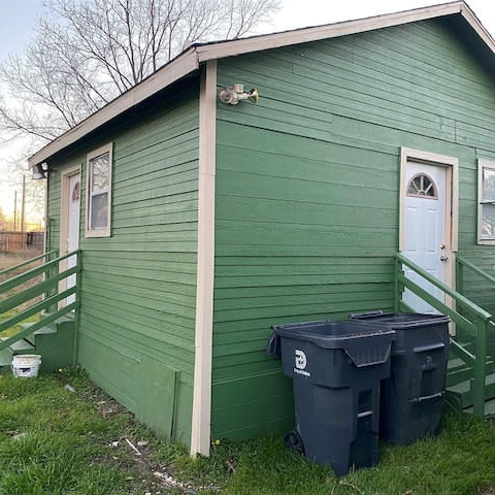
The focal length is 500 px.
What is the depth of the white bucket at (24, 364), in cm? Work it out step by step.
Edge pixels: (11, 363), (41, 363)
Physical span ≈ 33.4 cm
Apparent span = 41 − 11 = 30 px
Distance from the camera = focal length × physical span ÷ apparent span = 500 × 33.4 ÷ 30 = 556.7 cm
